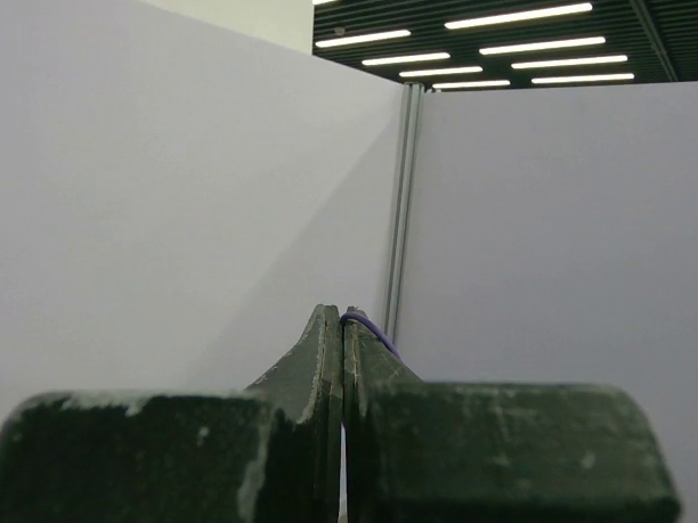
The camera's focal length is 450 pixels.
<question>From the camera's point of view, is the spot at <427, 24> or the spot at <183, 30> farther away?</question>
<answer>The spot at <427, 24></answer>
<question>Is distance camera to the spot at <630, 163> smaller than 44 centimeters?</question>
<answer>No</answer>
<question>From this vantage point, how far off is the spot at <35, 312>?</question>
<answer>Around 49.9 centimeters</answer>
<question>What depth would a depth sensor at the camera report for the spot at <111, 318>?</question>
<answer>Around 56.2 centimeters</answer>
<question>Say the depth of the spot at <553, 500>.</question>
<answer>Around 2.9 centimeters</answer>
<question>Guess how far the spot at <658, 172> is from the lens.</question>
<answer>Around 69.6 centimeters</answer>
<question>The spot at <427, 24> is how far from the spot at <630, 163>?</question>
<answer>Around 399.3 centimeters</answer>
